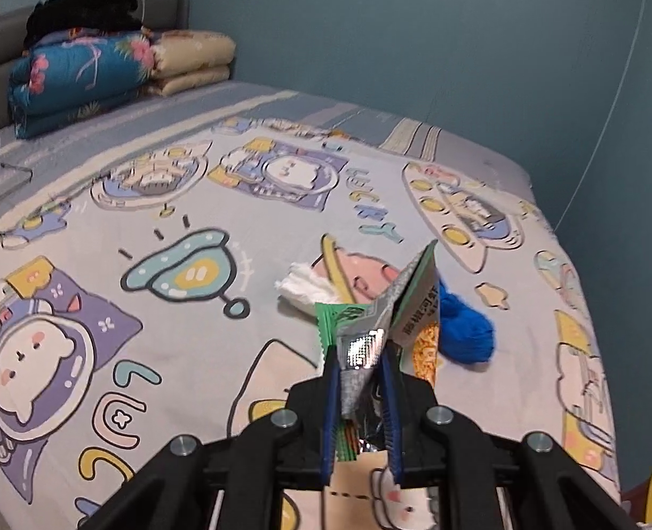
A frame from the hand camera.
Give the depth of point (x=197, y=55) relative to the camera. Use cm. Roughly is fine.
approximately 135 cm
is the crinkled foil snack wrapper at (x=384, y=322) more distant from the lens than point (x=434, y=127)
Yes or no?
no
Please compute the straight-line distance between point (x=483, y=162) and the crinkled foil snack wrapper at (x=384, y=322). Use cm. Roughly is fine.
approximately 128 cm
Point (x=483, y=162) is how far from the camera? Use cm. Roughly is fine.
approximately 115 cm
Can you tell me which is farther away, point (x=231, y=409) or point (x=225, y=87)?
point (x=225, y=87)
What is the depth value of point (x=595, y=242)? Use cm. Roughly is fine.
approximately 100 cm
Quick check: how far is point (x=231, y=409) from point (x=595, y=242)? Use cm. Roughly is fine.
approximately 141 cm
